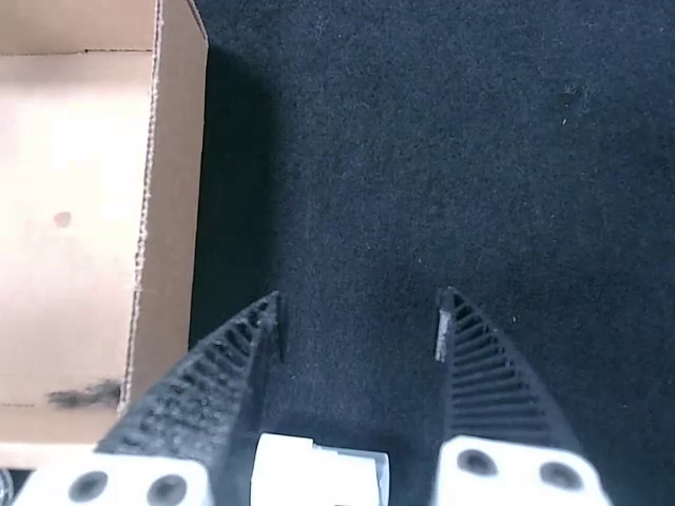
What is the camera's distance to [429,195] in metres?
0.18

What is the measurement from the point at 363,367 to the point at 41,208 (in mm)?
136

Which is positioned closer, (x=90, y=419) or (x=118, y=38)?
(x=90, y=419)

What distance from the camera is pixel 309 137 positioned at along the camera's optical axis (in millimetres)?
186

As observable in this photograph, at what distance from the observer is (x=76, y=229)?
18.1 centimetres

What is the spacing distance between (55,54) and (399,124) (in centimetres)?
14.3

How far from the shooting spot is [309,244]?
6.95 inches

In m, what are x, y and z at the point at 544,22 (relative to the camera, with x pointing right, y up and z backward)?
(0.084, 0.088, -0.189)

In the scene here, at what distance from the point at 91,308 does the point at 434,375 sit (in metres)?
0.12

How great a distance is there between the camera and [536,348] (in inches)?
6.46

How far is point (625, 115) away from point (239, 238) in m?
0.15

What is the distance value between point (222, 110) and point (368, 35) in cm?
6.6

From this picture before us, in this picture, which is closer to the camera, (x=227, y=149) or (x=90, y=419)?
(x=90, y=419)

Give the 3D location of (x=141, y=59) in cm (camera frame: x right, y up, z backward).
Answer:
(-7.6, 7.5, -19.3)

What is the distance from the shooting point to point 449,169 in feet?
0.59

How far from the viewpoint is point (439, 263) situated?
172mm

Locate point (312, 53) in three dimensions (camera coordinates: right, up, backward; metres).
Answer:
(-0.008, 0.078, -0.194)

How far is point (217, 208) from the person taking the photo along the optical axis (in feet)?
0.60

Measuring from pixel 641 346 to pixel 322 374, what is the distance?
0.357 feet

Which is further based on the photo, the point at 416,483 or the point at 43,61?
the point at 43,61

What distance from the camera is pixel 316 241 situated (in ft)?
0.58
